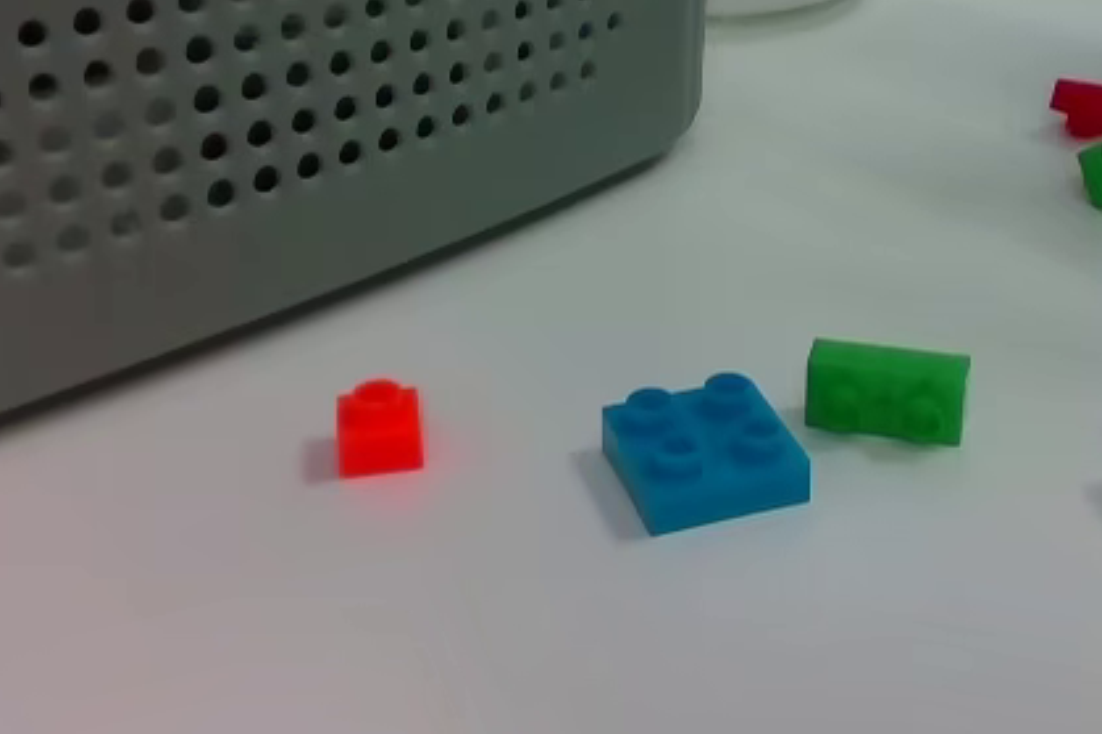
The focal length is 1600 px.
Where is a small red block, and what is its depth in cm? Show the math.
Location: (380, 416)
Edge pixels: (374, 383), (382, 472)
Size in pixels = √((382 − 374)² + (472 − 383)²) = 89 px
Physical size ≈ 1.7 cm
Depth = focal length × physical size / size in pixels = 1600 × 1.7 / 89 = 30.6 cm
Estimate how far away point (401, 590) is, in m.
0.28
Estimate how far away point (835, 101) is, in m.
0.49
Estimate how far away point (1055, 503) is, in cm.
30.2
